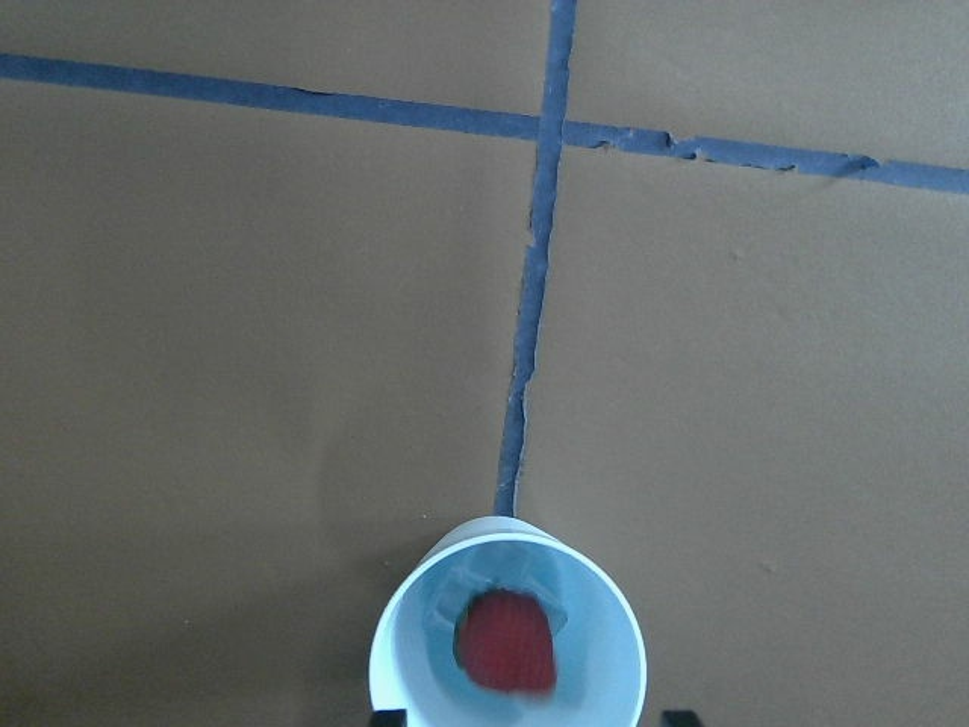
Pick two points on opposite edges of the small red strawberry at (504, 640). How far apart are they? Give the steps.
Physical span ≈ 3.5 cm
Endpoints: (504, 589), (504, 691)
Apparent span = 691 − 589 = 102 px
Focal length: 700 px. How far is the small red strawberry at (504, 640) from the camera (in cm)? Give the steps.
Distance from the camera = focal length × physical span / apparent span = 700 × 3.5 / 102 = 24.0 cm
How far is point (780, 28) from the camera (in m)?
0.29
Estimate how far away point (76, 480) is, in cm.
27.6
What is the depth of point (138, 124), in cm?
28.0
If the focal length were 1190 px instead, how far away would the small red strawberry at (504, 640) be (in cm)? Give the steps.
Distance from the camera = focal length × physical span / apparent span = 1190 × 3.5 / 102 = 40.8 cm
